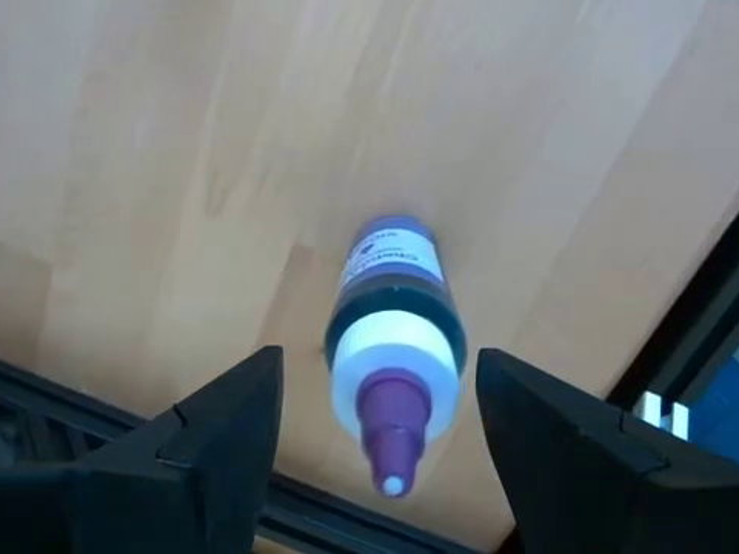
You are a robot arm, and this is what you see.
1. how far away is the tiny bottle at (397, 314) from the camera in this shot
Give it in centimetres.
Approximately 11.0cm
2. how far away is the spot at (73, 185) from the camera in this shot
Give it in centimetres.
Approximately 18.8cm
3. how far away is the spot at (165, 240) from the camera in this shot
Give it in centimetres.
Approximately 19.4cm
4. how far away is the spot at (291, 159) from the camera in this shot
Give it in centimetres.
Approximately 18.2cm
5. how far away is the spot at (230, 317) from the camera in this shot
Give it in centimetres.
Approximately 20.5cm
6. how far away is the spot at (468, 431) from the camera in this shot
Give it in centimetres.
Approximately 21.9cm
